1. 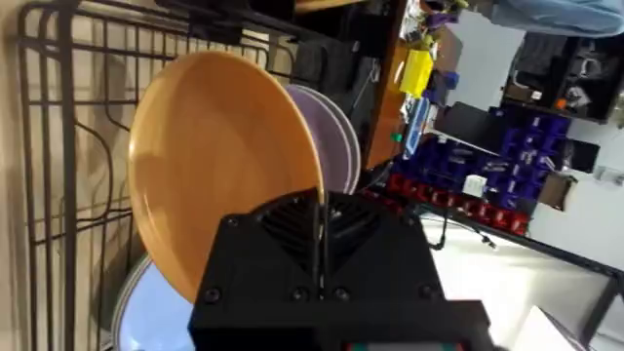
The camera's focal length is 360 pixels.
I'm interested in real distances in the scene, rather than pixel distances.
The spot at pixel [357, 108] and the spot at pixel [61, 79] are 3.01 meters apart.
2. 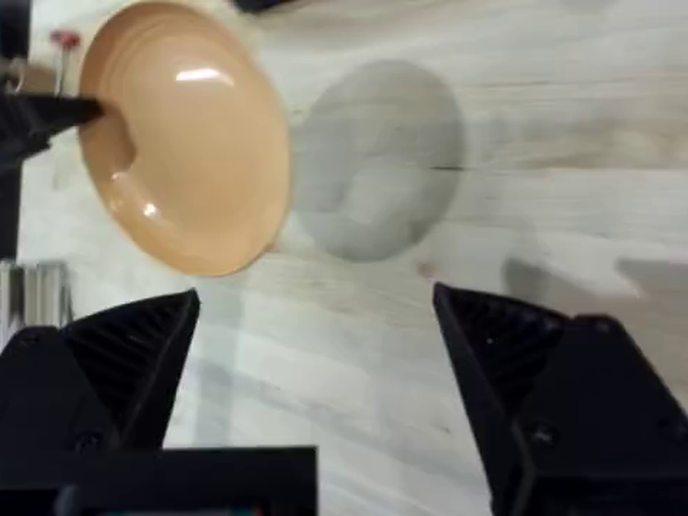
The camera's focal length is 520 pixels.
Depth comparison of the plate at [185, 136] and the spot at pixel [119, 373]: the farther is the plate at [185, 136].
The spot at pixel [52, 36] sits 0.80 meters from the camera.
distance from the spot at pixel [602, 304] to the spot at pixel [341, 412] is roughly 0.24 meters
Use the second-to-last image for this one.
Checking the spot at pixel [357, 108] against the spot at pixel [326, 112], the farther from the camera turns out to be the spot at pixel [357, 108].
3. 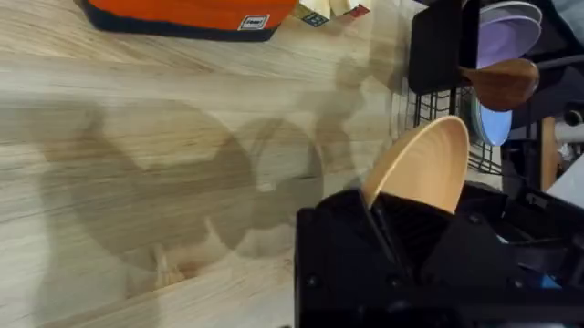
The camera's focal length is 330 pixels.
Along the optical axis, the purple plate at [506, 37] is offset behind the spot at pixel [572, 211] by 0.32 meters.
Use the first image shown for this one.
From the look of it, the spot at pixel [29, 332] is 0.31 meters from the camera.
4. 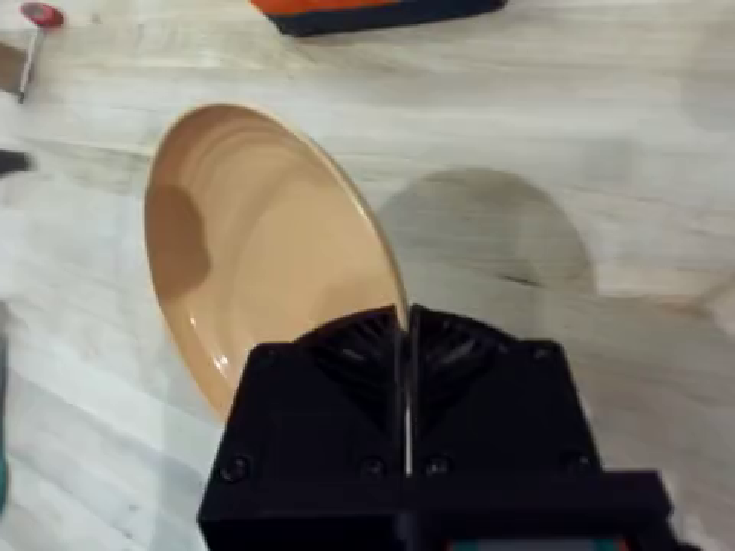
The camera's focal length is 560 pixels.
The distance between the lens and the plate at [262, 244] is 0.24 meters.
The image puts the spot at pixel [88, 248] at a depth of 0.63 meters.
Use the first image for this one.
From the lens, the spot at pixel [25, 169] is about 0.27 meters away.
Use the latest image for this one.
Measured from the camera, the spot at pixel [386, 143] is 0.43 meters away.
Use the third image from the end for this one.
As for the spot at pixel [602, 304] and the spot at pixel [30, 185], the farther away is the spot at pixel [30, 185].
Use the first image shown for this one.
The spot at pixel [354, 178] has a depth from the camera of 0.41 meters.
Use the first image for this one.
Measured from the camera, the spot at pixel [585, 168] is 3.63 meters away.
